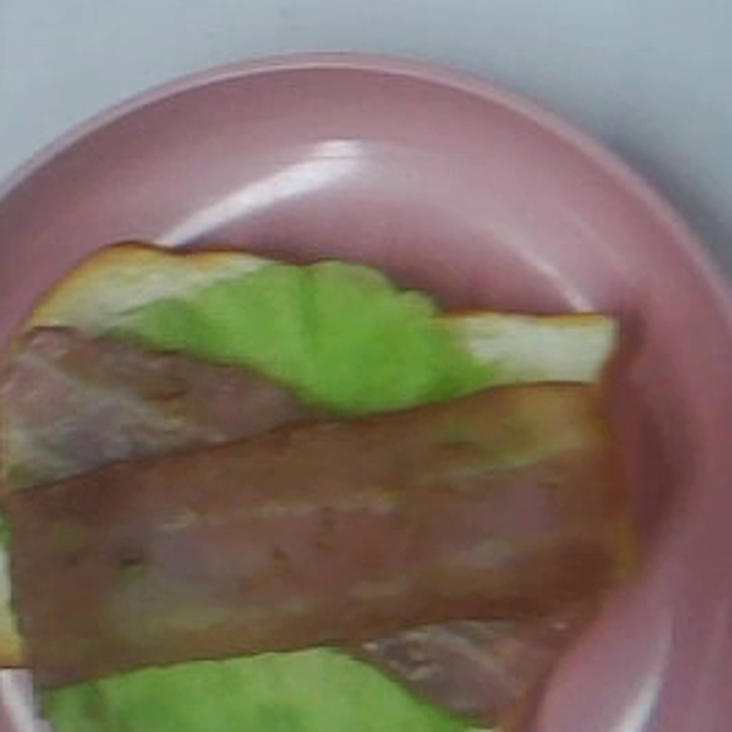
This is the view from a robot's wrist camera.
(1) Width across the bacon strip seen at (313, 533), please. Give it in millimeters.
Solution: 43
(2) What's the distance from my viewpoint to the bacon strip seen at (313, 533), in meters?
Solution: 0.271
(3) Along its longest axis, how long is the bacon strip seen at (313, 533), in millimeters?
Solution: 124
